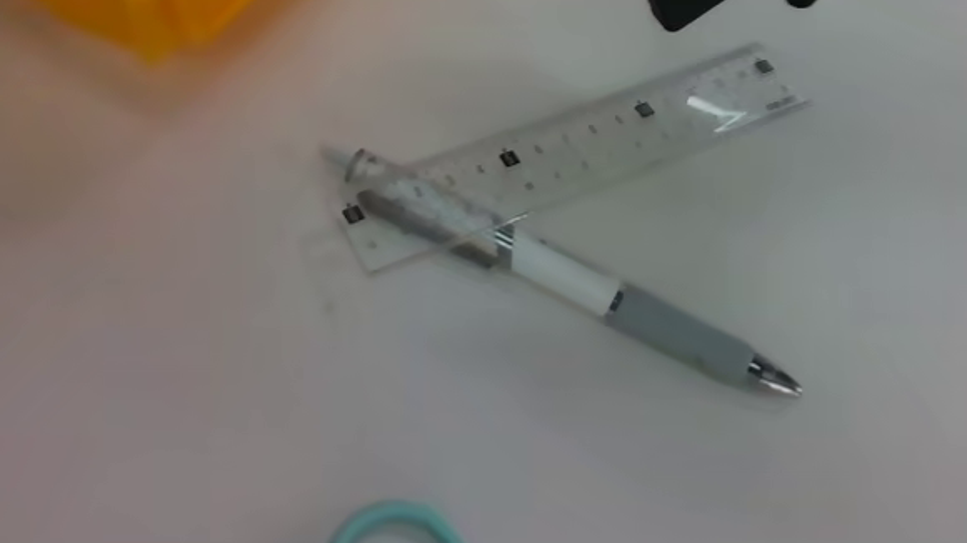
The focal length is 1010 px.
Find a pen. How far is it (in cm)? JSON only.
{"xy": [627, 310], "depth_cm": 28.0}
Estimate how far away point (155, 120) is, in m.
0.299
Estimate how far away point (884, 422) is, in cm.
28.3
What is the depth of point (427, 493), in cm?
25.4
